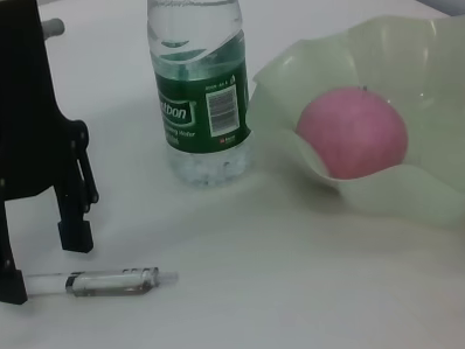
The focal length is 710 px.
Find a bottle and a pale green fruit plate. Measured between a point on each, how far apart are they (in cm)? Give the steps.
Bottle: pixel (196, 67), depth ≈ 42.9 cm
Pale green fruit plate: pixel (442, 190), depth ≈ 36.1 cm
Difference in the image plane ≈ 14.3 cm
Depth difference = 42.9 − 36.1 = 6.8 cm
Straight-line distance = √(difference in the image plane² + depth difference²) = √(14.3² + 6.8²) = 15.8 cm
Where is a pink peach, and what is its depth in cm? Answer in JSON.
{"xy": [354, 130], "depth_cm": 41.8}
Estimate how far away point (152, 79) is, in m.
0.631
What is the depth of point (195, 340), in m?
0.367
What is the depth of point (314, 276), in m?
0.394
